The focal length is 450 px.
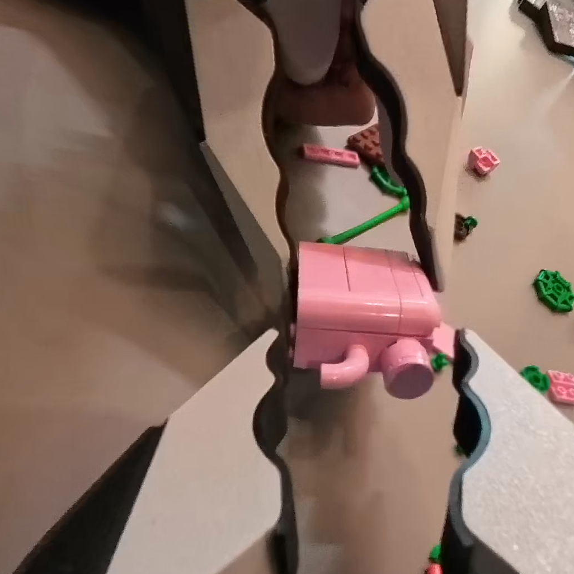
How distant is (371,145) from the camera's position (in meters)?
0.265

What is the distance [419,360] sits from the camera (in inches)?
5.20

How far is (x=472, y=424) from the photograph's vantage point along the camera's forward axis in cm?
9.2

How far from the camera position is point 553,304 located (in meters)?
0.237

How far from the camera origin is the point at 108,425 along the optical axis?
0.153m

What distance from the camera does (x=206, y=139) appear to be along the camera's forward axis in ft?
0.534

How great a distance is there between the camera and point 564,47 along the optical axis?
0.444 metres

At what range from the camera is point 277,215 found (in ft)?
0.529
